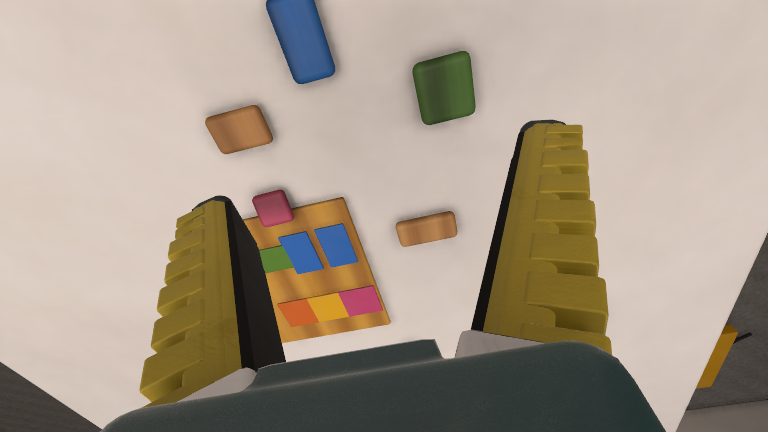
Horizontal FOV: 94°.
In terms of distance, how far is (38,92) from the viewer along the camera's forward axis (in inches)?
11.66

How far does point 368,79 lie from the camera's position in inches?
11.60

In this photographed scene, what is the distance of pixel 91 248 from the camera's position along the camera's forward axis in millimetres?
392

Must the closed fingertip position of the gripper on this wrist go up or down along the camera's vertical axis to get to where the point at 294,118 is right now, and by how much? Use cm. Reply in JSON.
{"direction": "up", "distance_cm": 7.5}

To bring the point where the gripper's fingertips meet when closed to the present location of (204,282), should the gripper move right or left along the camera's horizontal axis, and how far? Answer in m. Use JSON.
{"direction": "left", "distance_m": 0.044}

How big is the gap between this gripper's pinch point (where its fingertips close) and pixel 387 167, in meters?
0.20

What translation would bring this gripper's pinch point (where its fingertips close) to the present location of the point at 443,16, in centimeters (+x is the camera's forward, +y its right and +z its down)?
(12.9, 4.8, -13.9)

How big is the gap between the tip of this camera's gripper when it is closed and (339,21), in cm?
19.0

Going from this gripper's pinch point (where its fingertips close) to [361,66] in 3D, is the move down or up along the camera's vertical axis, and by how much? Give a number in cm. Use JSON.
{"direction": "up", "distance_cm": 11.0}

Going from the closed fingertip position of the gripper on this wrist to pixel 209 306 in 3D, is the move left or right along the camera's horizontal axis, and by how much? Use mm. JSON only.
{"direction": "left", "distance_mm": 39}

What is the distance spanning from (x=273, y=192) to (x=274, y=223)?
1.24 inches

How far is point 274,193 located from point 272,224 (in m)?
0.03

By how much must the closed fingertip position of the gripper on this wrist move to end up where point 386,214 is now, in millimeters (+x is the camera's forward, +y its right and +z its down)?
(232, 6, 8)

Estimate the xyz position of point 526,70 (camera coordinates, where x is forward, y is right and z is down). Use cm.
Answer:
(29.2, 11.5, -11.8)

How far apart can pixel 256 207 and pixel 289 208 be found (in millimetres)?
32

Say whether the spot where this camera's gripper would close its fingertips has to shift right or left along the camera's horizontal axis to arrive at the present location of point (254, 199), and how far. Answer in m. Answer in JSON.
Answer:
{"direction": "left", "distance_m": 0.121}

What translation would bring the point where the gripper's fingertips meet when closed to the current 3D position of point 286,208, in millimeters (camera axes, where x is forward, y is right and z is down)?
(210, -91, 2)

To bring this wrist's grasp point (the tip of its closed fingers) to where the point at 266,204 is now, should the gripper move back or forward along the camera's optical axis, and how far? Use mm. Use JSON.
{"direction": "forward", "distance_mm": 208}

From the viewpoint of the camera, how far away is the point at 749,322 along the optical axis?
5.347ft

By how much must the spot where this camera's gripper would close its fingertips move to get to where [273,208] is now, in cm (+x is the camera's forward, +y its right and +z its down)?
(21.0, -10.4, 0.2)
